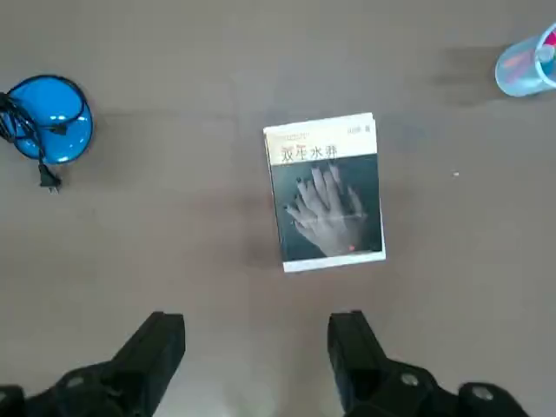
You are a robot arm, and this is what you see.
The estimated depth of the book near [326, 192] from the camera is 53.1 cm.
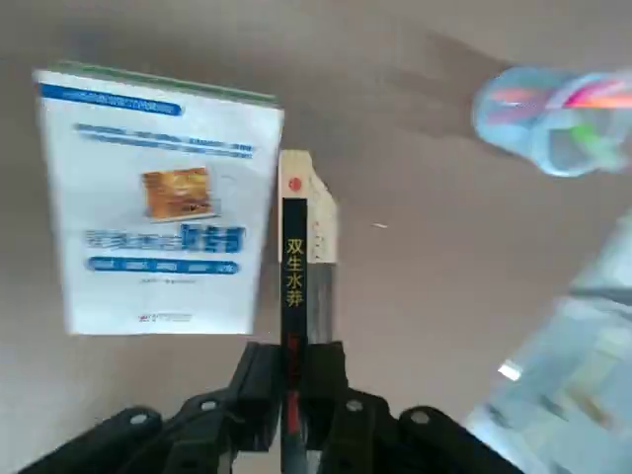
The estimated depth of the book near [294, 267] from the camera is 13.9 cm.
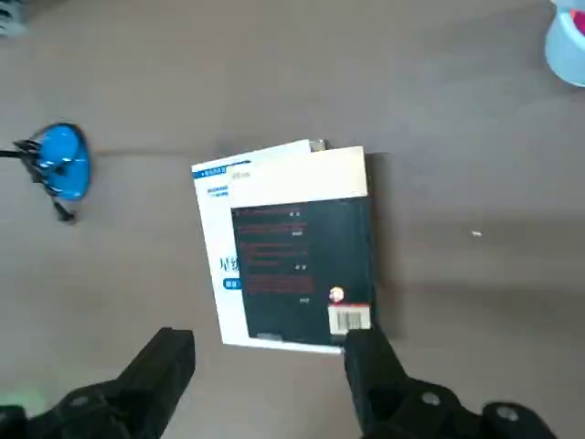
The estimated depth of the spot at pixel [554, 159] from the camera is 31.1 cm.
